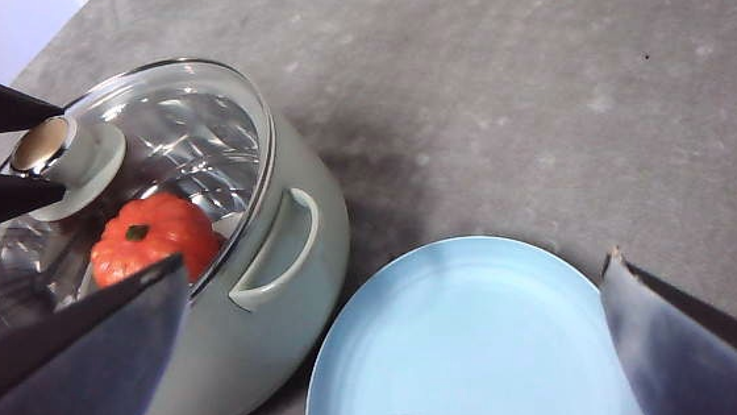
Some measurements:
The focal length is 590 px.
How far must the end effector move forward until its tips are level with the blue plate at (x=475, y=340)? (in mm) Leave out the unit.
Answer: 200
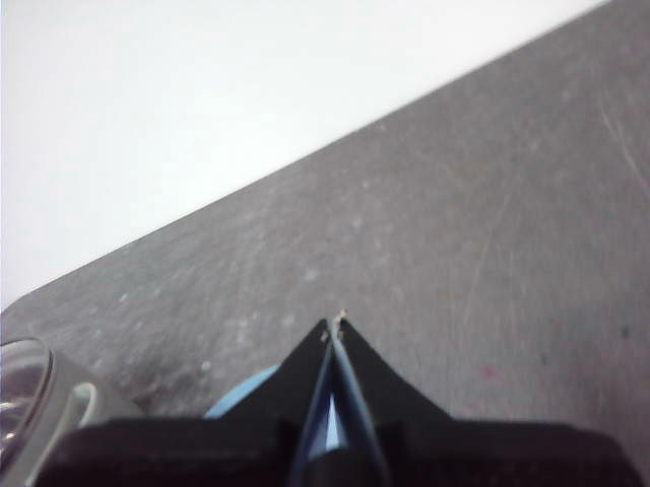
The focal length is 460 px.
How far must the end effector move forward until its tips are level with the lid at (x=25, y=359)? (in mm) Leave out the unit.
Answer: 225
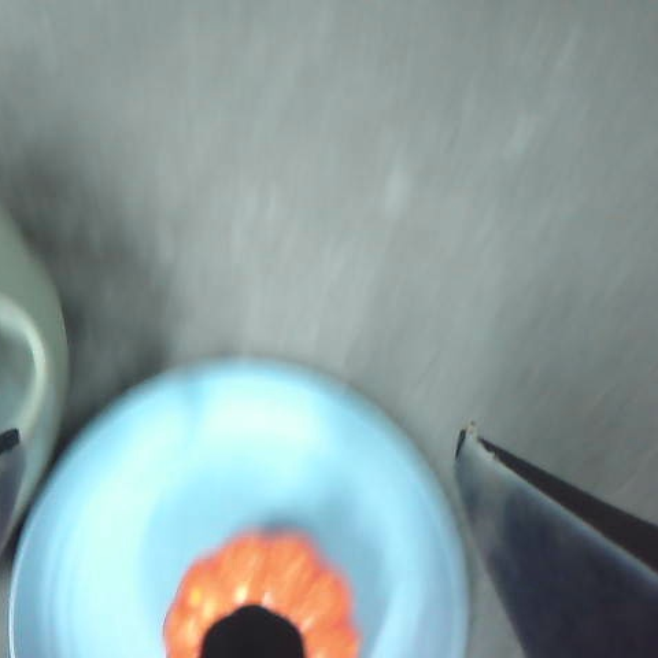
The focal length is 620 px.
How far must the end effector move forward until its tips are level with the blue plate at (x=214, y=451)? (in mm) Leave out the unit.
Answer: 162
